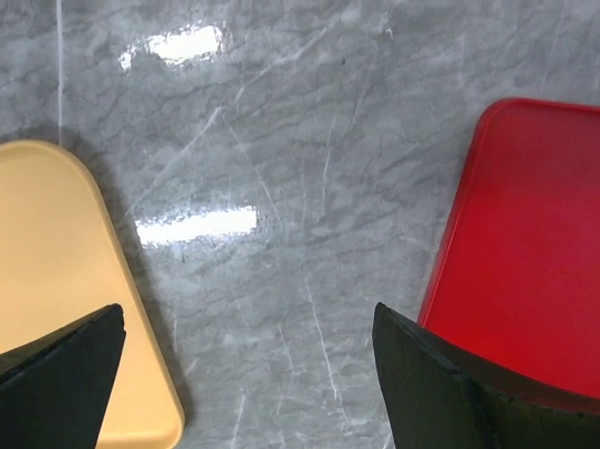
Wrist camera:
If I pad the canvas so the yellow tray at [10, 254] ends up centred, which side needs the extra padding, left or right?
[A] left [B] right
A
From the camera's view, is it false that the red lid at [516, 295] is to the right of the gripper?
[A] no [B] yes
A
